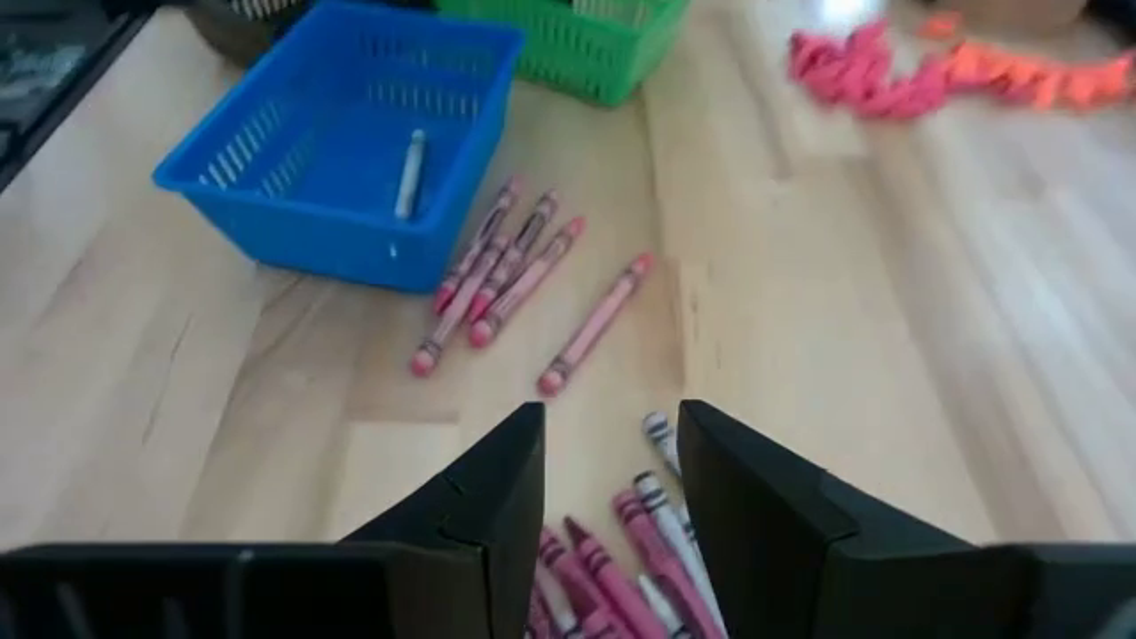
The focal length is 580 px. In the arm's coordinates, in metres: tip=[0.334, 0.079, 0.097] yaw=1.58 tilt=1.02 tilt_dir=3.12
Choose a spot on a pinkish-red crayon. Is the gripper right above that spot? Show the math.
Pinkish-red crayon: at (487, 327)
Where the gripper would land: (583, 566)
Error right in the image ≈ -0.040 m
Error up in the image ≈ 0.096 m
Image right, in the arm's axes = (cos(yaw), sin(yaw)) = (cos(1.58), sin(1.58)) = (-0.009, 1.000)
Image up, in the arm's axes = (-sin(yaw), cos(yaw)) = (-1.000, -0.009)
Move = error right × image right + error up × image up = -0.040 × (-0.009, 1.000) + 0.096 × (-1.000, -0.009) = (-0.096, -0.041) m
Target = tip + move = (0.334, 0.079) + (-0.096, -0.041) = (0.238, 0.038) m
Distance to move = √((-0.096)² + (-0.041)²) = 0.104 m
Lined up (within 0.02 m)? 0.104 ≥ 0.02, so no
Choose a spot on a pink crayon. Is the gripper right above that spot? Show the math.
Pink crayon: at (545, 206)
Where the gripper would land: (583, 566)
Error right in the image ≈ -0.016 m
Error up in the image ≈ 0.174 m
Image right, in the arm's axes = (cos(yaw), sin(yaw)) = (cos(1.58), sin(1.58)) = (-0.009, 1.000)
Image up, in the arm's axes = (-sin(yaw), cos(yaw)) = (-1.000, -0.009)
Move = error right × image right + error up × image up = -0.016 × (-0.009, 1.000) + 0.174 × (-1.000, -0.009) = (-0.174, -0.018) m
Target = tip + move = (0.334, 0.079) + (-0.174, -0.018) = (0.160, 0.061) m
Distance to move = √((-0.174)² + (-0.018)²) = 0.175 m
Lined up (within 0.02 m)? 0.175 ≥ 0.02, so no
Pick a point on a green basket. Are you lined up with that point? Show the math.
Green basket: at (597, 41)
Where the gripper would land: (583, 566)
Error right in the image ≈ 0.009 m
Error up in the image ≈ 0.270 m
Image right, in the arm's axes = (cos(yaw), sin(yaw)) = (cos(1.58), sin(1.58)) = (-0.009, 1.000)
Image up, in the arm's axes = (-sin(yaw), cos(yaw)) = (-1.000, -0.009)
Move = error right × image right + error up × image up = 0.009 × (-0.009, 1.000) + 0.270 × (-1.000, -0.009) = (-0.270, 0.007) m
Target = tip + move = (0.334, 0.079) + (-0.270, 0.007) = (0.064, 0.086) m
Distance to move = √((-0.270)² + 0.007²) = 0.270 m
Lined up (within 0.02 m)? 0.270 ≥ 0.02, so no
